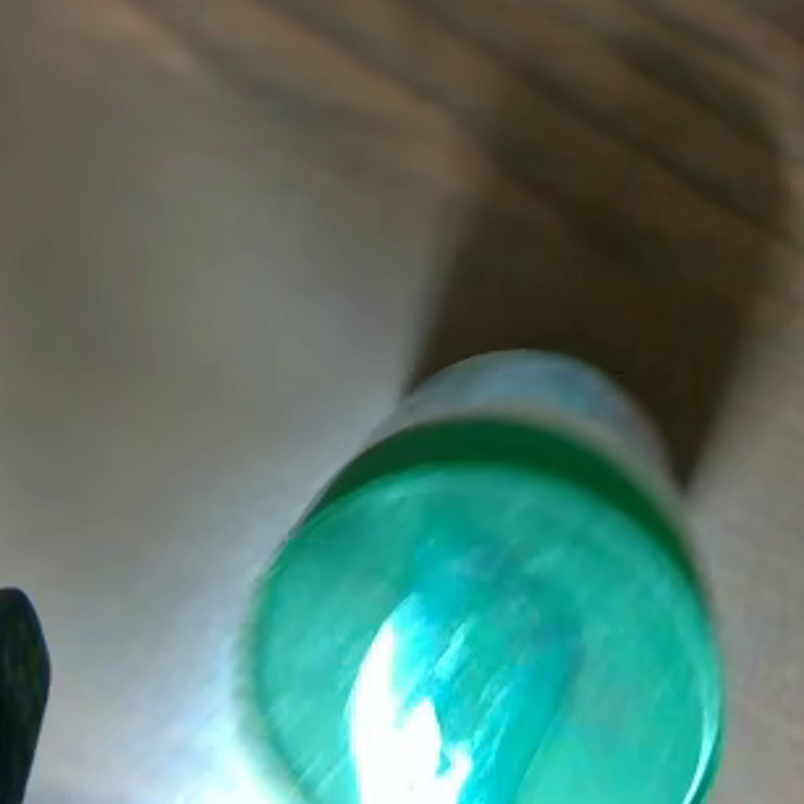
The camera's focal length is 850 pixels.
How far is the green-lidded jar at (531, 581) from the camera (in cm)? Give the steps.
True size ≈ 5.9 cm
Edge pixels: (263, 581), (697, 581)
Size in pixels = 697 - 263 = 434 px
Distance from the camera = focal length · true size / size in pixels = 850 · 5.9 / 434 = 11.6 cm
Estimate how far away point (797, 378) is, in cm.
18.0
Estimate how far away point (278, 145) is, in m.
0.191
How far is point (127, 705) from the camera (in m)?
0.222
